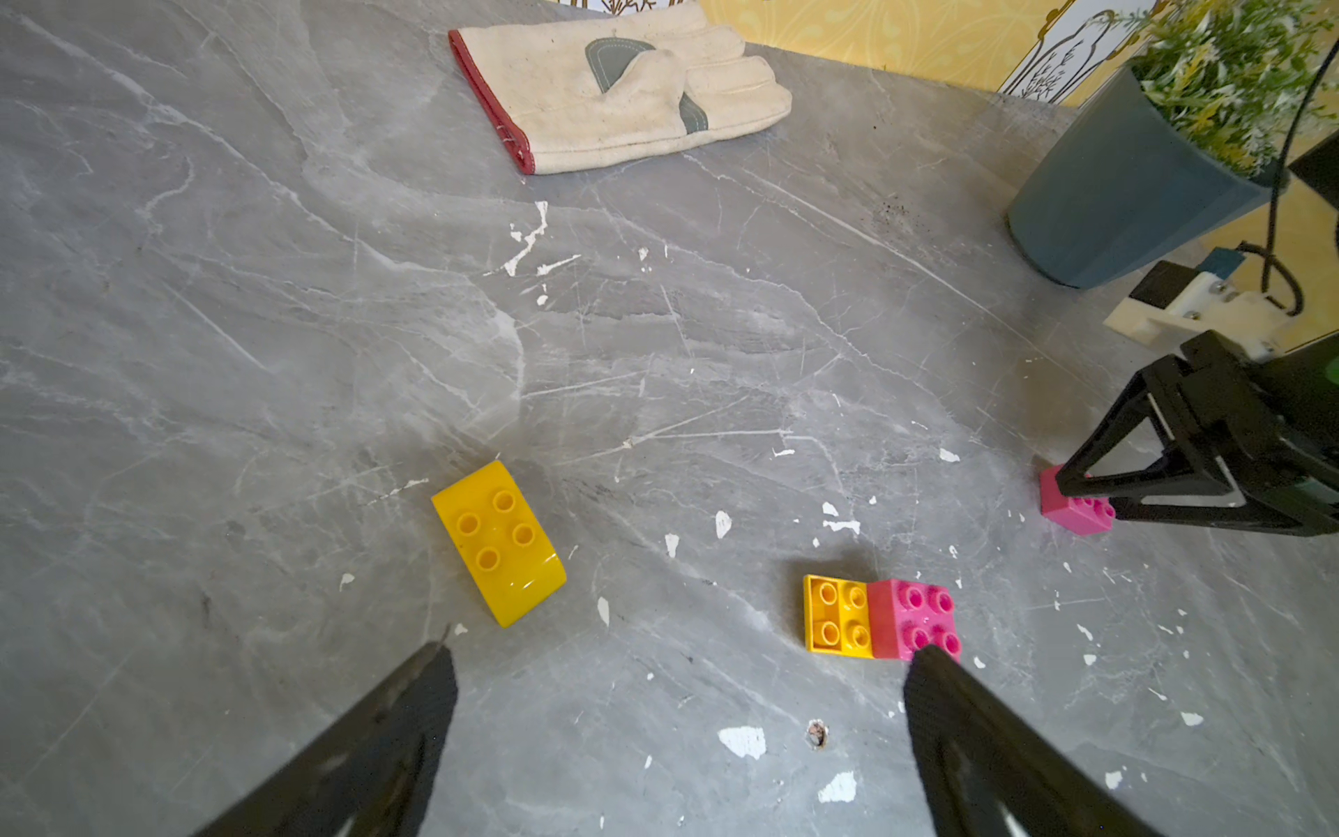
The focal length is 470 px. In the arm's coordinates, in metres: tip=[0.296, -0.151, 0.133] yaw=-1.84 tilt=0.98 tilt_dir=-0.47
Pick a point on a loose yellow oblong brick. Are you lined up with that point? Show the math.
Loose yellow oblong brick: at (499, 543)
Where the gripper would land, going straight down: (592, 669)
Gap right in the image ≈ -0.045 m
Gap up in the image ≈ 0.044 m
Image right, in the arm's axes = (cos(yaw), sin(yaw)) = (cos(-1.84), sin(-1.84)) = (-0.266, -0.964)
Image up, in the arm's axes = (-sin(yaw), cos(yaw)) = (0.964, -0.266)
Move = gap right * image right + gap up * image up = -0.045 * (-0.266, -0.964) + 0.044 * (0.964, -0.266) = (0.054, 0.032) m
New position = tip + move = (0.296, -0.151) + (0.054, 0.032) = (0.350, -0.119) m
Length of the move = sqrt(0.054^2 + 0.032^2) = 0.063 m
Lined up (within 0.02 m)? 0.063 >= 0.02, so no
